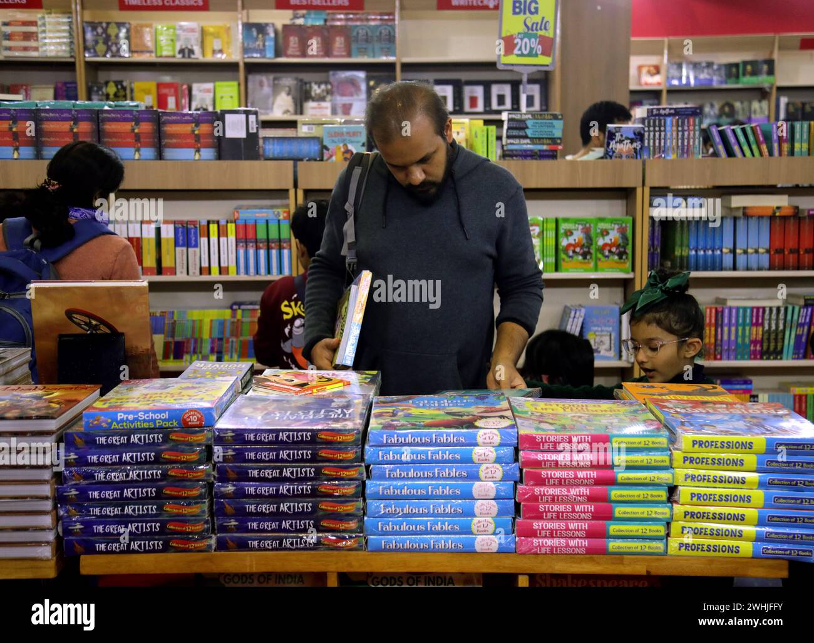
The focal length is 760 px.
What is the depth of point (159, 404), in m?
1.277
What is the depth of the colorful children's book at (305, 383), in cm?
158.8
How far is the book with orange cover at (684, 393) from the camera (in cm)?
158.5
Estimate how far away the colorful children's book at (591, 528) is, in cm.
125.9
